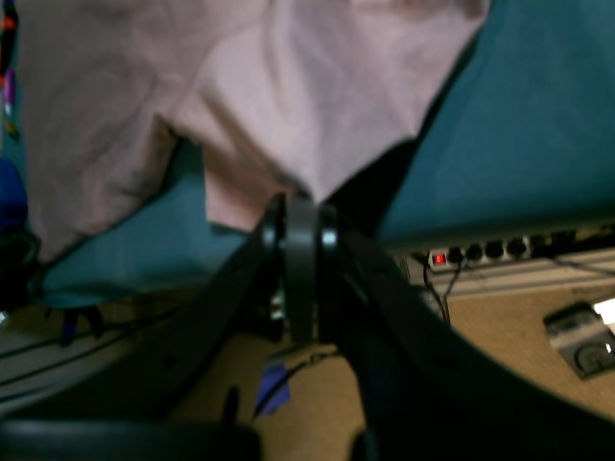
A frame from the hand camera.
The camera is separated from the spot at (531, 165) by 12.6 centimeters.
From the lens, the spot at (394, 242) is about 16.2 centimeters away.
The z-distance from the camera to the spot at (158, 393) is 5.1 centimeters.
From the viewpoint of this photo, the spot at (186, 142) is 26.0 centimeters away.
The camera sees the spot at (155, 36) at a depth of 27.4 centimeters.
